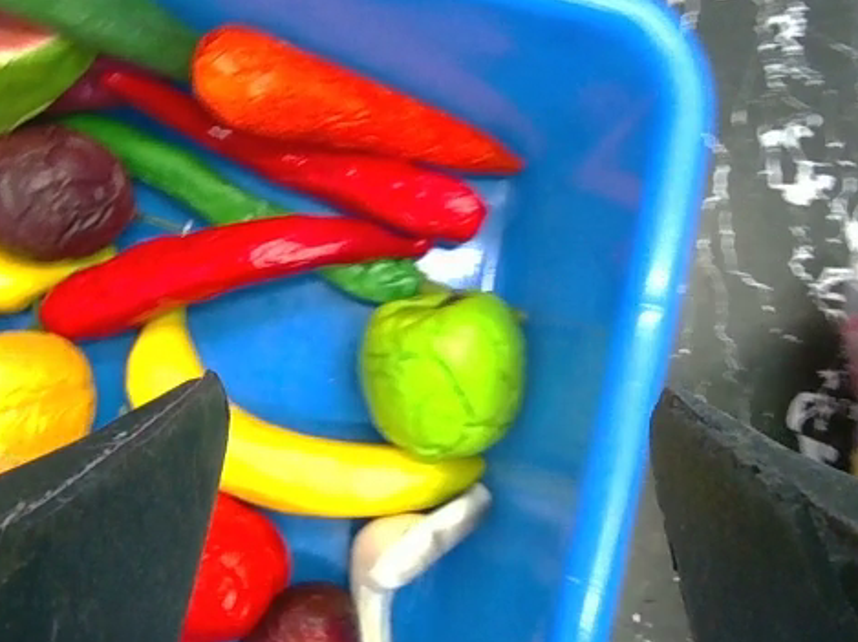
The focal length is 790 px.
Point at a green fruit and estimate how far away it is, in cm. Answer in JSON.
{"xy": [439, 364], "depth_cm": 28.9}
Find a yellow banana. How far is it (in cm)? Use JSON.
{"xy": [295, 474], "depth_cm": 31.1}
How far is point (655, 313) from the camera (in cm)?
24.4
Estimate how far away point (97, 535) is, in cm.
9.7
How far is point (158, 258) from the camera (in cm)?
30.6
